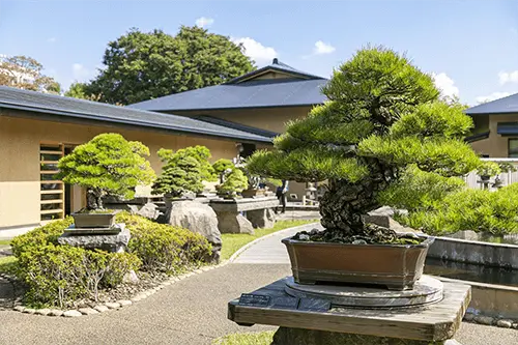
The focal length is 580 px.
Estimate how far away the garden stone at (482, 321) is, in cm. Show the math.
Edge pixels: (474, 318), (493, 321)
Real span ≈ 21.9 cm
Span in the image = √((493 − 474)² + (321 − 318)²) = 19 px
Depth = focal length × real span / span in the image = 580 × 21.9 / 19 = 668.5 cm
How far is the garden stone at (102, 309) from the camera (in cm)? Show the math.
Edge pixels: (93, 309), (107, 307)
Real span ≈ 16.4 cm
Span in the image = √((107 − 93)² + (309 − 307)²) = 14 px
Depth = focal length × real span / span in the image = 580 × 16.4 / 14 = 679.4 cm
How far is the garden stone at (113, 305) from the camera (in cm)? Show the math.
Edge pixels: (105, 305), (120, 305)
Real span ≈ 19.0 cm
Span in the image = 120 − 105 = 15 px
Depth = focal length × real span / span in the image = 580 × 19.0 / 15 = 734.7 cm
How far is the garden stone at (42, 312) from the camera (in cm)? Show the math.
Edge pixels: (34, 311), (50, 312)
Real span ≈ 17.9 cm
Span in the image = √((50 − 34)² + (312 − 311)²) = 16 px
Depth = focal length × real span / span in the image = 580 × 17.9 / 16 = 648.9 cm
